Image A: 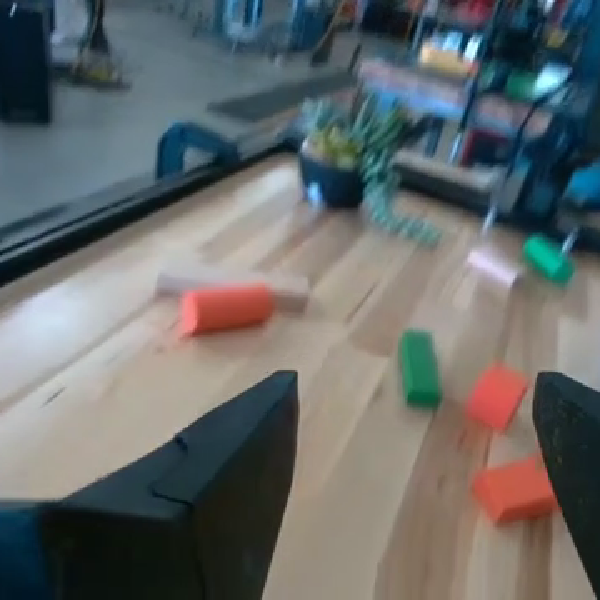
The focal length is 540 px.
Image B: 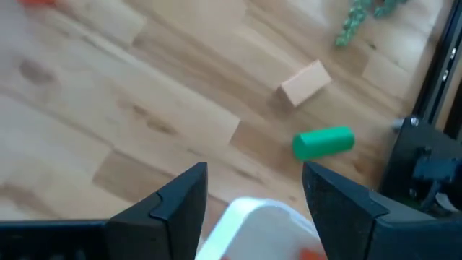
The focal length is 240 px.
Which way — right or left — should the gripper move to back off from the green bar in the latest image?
Left

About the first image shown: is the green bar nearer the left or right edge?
Right

